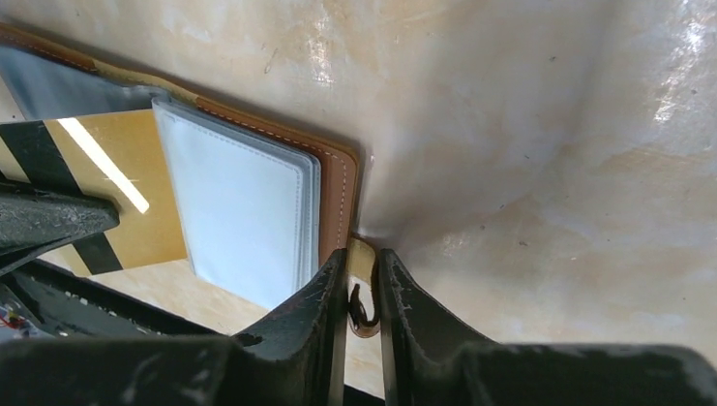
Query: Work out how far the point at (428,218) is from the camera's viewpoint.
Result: Depth: 134 mm.
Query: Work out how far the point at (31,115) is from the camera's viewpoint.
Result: Depth: 169 mm.
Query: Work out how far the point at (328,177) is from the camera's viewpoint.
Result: Depth: 134 mm.
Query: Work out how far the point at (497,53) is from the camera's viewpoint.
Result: Depth: 94 mm.
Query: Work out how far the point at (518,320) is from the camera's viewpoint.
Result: Depth: 146 mm.
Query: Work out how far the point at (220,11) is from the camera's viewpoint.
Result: Depth: 119 mm.
